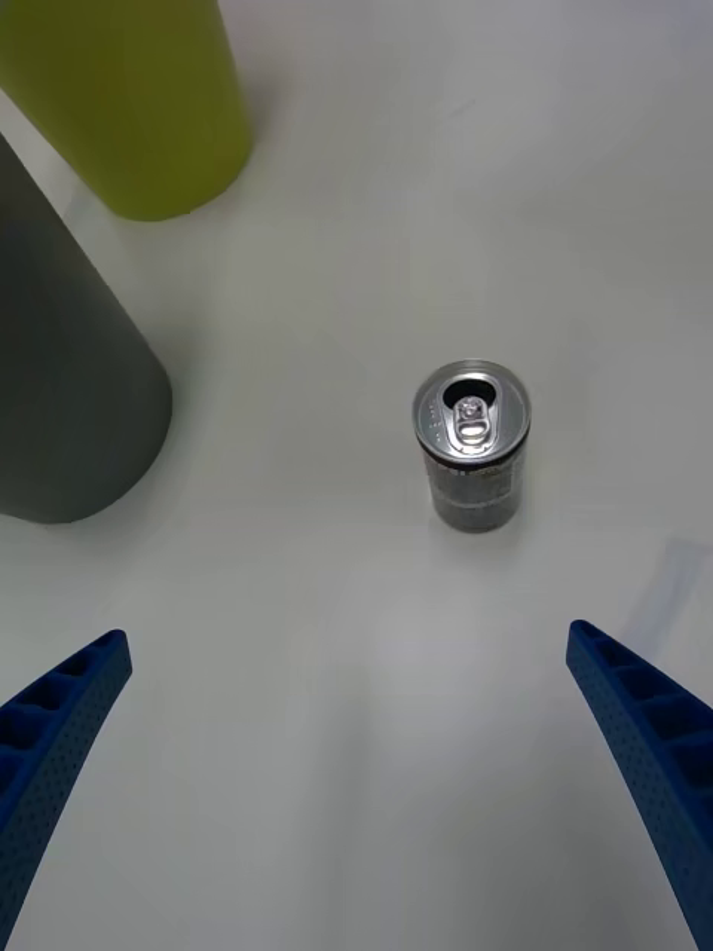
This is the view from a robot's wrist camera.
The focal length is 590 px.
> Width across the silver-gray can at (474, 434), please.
Roughly 45 millimetres.
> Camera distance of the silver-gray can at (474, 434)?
Roughly 256 millimetres.
